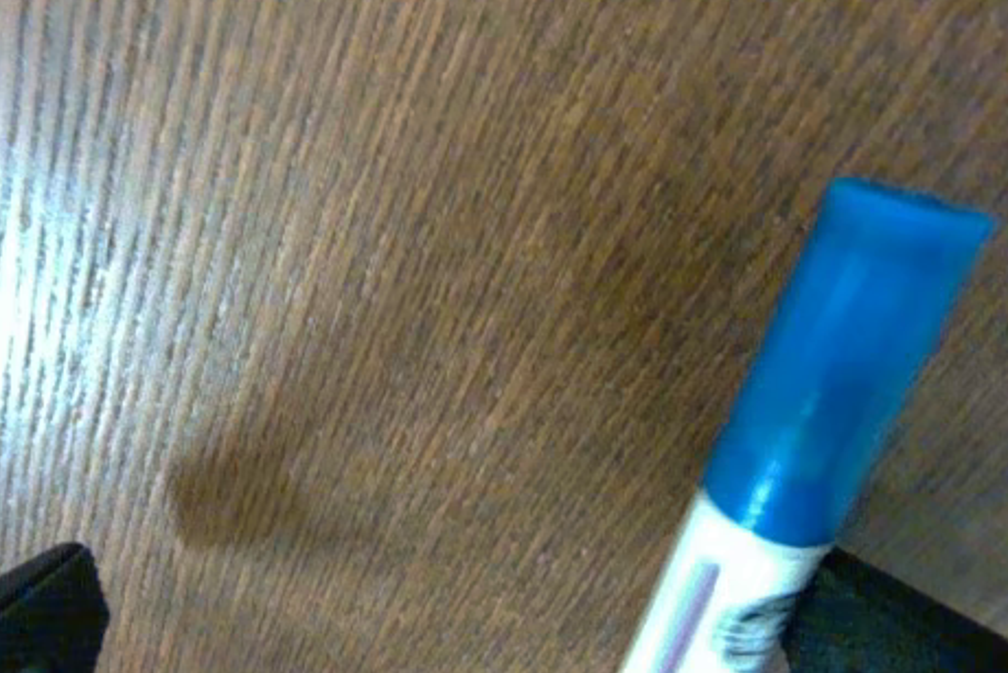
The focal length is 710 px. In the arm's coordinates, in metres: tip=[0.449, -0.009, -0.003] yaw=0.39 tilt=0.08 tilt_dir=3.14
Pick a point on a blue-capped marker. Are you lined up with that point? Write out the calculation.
Blue-capped marker: pixel (895, 242)
Going straight down, the gripper lands at: (448, 537)
Error right in the image: about 0.044 m
Error up in the image: about 0.049 m
Image right, in the arm's axes = (cos(yaw), sin(yaw)) = (cos(0.39), sin(0.39)) = (0.925, 0.380)
Image up, in the arm's axes = (-sin(yaw), cos(yaw)) = (-0.380, 0.925)
Move = error right * image right + error up * image up = 0.044 * (0.925, 0.380) + 0.049 * (-0.380, 0.925) = (0.022, 0.062) m
Goal = tip + move = (0.449, -0.009) + (0.022, 0.062) = (0.471, 0.053) m
Distance to move = sqrt(0.022^2 + 0.062^2) = 0.066 m
Lined up (within 0.02 m)? 0.066 >= 0.02, so no
